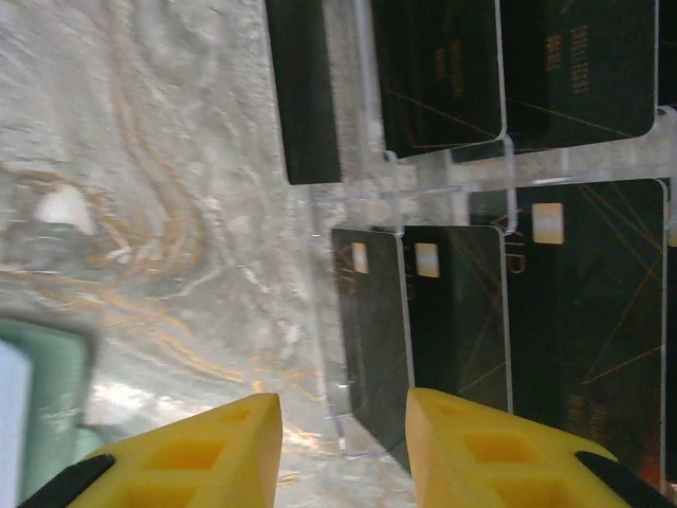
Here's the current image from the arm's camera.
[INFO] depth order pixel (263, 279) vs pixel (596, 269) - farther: Pixel (263, 279)
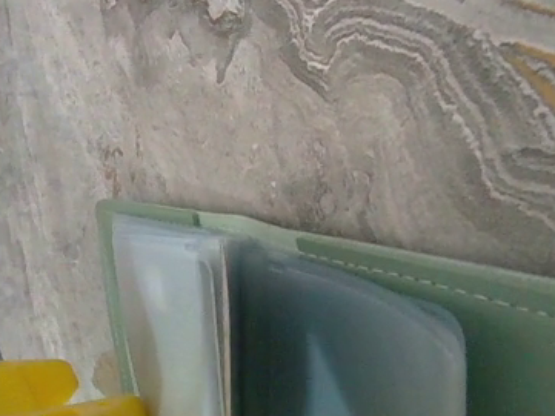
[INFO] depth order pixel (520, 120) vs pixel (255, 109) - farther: Pixel (255, 109)
